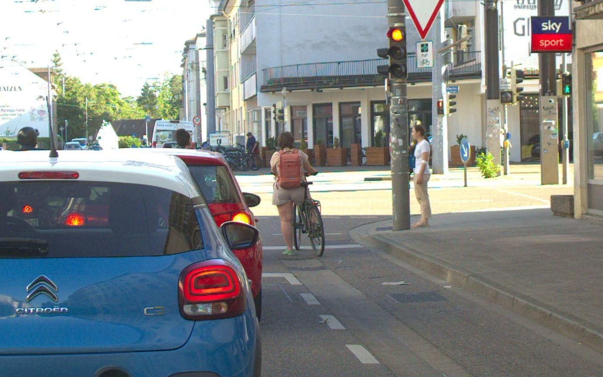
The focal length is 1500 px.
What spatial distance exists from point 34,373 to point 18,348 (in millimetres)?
114

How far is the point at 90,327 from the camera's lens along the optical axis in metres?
5.51

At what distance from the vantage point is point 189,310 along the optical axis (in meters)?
5.71

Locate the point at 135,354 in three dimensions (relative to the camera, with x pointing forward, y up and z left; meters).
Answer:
(5.56, -0.61, 0.62)

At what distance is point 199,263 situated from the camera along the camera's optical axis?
18.9 feet

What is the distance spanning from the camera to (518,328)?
12157 mm

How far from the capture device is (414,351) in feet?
37.0

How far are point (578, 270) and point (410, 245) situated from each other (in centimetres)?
490

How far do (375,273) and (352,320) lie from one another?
4540 mm

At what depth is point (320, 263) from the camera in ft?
63.7

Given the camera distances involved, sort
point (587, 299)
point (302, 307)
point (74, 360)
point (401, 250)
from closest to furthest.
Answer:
point (74, 360) → point (587, 299) → point (302, 307) → point (401, 250)

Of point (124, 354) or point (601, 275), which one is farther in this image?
point (601, 275)

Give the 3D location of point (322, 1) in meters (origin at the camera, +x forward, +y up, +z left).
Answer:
(73.80, 9.14, -1.02)

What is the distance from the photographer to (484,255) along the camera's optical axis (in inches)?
697

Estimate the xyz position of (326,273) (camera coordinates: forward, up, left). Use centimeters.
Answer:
(1803, -102, -30)

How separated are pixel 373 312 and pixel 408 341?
205 cm

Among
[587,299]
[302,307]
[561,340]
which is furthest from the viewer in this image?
[302,307]

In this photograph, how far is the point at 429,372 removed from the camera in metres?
10.3

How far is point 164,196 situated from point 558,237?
1421 centimetres

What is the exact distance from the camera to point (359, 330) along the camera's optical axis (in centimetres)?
1256

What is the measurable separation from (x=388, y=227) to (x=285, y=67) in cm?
4916

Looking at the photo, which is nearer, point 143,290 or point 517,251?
point 143,290
